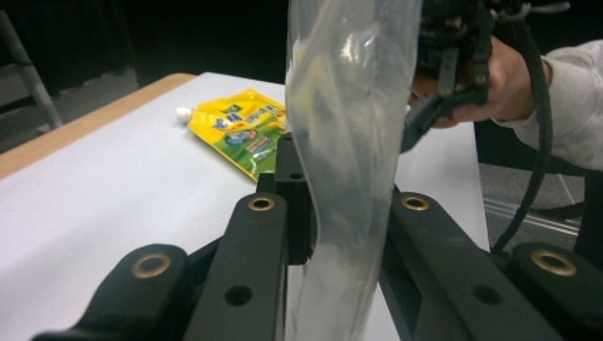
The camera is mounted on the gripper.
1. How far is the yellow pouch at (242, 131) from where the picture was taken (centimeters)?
around 41.0 cm
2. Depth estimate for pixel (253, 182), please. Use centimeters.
around 35.3 cm
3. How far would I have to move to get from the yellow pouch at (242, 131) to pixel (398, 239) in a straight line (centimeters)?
around 35.9 cm
